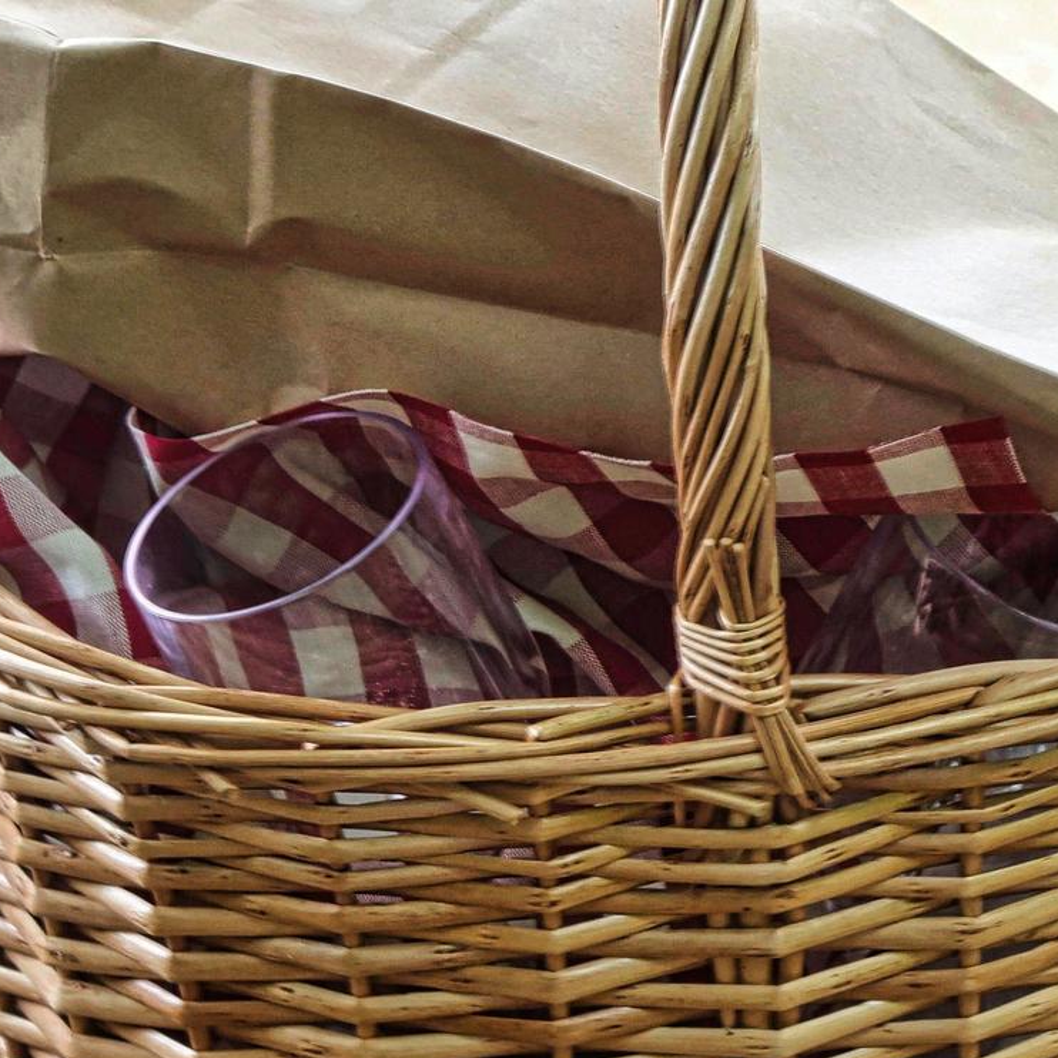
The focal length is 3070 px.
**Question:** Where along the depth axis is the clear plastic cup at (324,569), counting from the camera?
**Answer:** 71.3 cm.

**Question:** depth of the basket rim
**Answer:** About 64.8 cm from the camera.

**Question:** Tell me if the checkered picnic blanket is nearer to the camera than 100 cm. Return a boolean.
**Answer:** true

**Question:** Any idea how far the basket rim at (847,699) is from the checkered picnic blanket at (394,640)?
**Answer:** Best guess: 10.9 cm.

